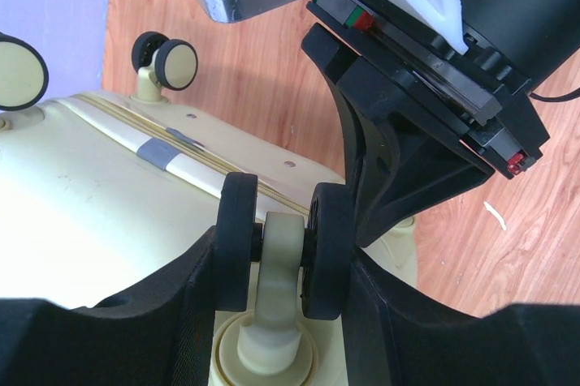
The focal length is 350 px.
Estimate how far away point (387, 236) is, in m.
0.243
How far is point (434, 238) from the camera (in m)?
0.380
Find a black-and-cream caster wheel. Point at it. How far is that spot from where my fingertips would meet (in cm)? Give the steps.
Where the fingertips would meet: at (288, 238), depth ≈ 14.9 cm
Black-and-cream caster wheel: at (331, 215), depth ≈ 12.2 cm
Forward = object depth - fingertip depth = 12.2 - 14.9 = -2.7 cm
Right of the fingertips ≈ 1.5 cm
Down from the fingertips ≈ -1.1 cm
Distance = sqrt(forward^2 + right^2 + down^2) = sqrt((-2.7)^2 + 1.5^2 + (-1.1)^2) = 3.3 cm
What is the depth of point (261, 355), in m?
0.121
